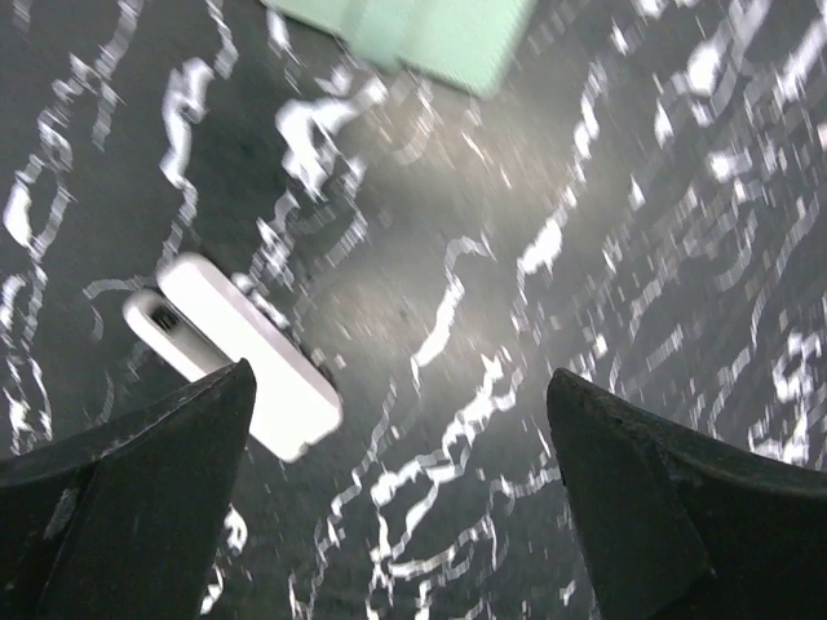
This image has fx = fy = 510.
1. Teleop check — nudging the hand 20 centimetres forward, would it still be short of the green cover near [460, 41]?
No.
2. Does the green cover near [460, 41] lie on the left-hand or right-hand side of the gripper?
Right.
